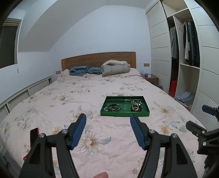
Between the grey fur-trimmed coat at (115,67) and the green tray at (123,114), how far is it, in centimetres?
116.9 centimetres
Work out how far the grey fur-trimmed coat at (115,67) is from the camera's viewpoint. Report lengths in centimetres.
148.9 centimetres
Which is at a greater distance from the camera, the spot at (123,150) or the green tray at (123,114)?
the green tray at (123,114)
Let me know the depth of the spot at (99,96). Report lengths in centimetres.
74.7 centimetres
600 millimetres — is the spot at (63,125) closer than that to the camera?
yes
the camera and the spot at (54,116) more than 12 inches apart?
yes
